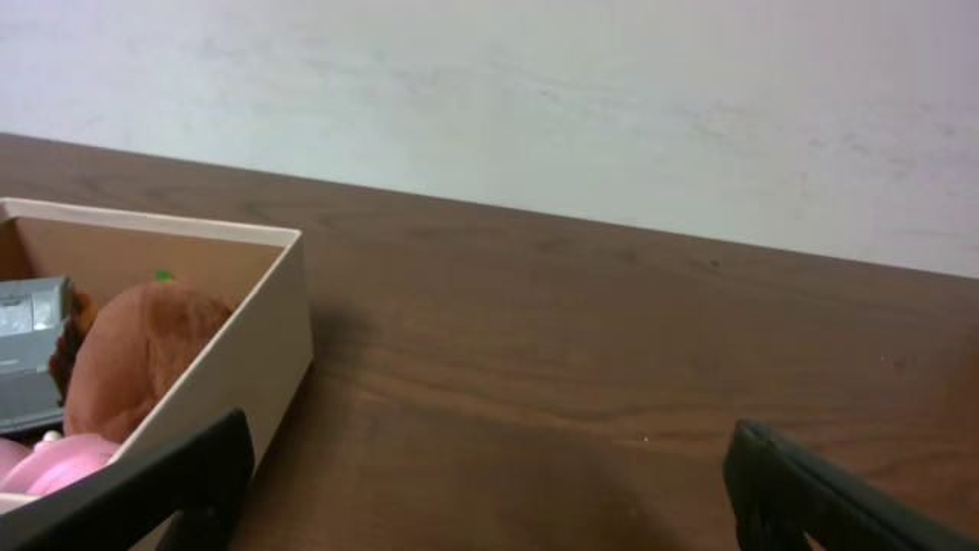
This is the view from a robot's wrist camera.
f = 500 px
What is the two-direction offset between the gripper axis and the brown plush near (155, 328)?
Move the gripper 15.3 centimeters to the left and 4.7 centimeters down.
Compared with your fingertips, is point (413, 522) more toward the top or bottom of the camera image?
Point (413, 522) is closer to the bottom edge than the fingertips.
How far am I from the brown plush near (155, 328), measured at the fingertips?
It's 20.3 centimeters.
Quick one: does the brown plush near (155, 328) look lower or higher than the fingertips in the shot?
In the shot, the brown plush near (155, 328) appears higher than the fingertips.
